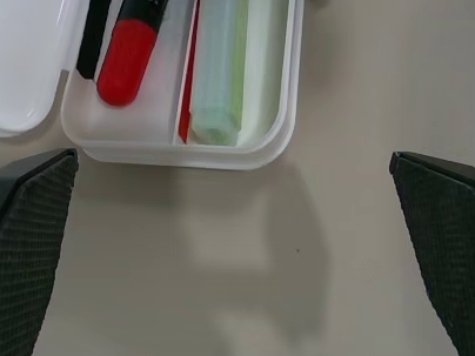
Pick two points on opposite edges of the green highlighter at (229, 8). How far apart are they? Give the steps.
Physical size ≈ 1.7 cm
Opposite edges: (200, 5), (247, 10)
Apparent size = √((247 - 200)² + (10 - 5)²) = 47 px
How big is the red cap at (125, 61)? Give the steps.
Physical size ≈ 3.2 cm
Opposite edges: (111, 105), (139, 20)
Apparent size = √((139 - 111)² + (105 - 20)²) = 89 px
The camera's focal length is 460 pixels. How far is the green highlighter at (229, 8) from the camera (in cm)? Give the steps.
Depth = focal length · physical size / apparent size = 460 · 1.7 / 47 = 16.6 cm
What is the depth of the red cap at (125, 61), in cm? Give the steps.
Depth = focal length · physical size / apparent size = 460 · 3.2 / 89 = 16.5 cm
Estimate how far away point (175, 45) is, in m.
0.172
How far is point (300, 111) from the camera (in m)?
0.161
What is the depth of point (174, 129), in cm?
16.0
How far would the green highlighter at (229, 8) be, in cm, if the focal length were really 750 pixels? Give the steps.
Depth = focal length · physical size / apparent size = 750 · 1.7 / 47 = 27.1 cm
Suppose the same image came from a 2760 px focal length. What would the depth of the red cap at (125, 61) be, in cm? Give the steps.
Depth = focal length · physical size / apparent size = 2760 · 3.2 / 89 = 99.2 cm
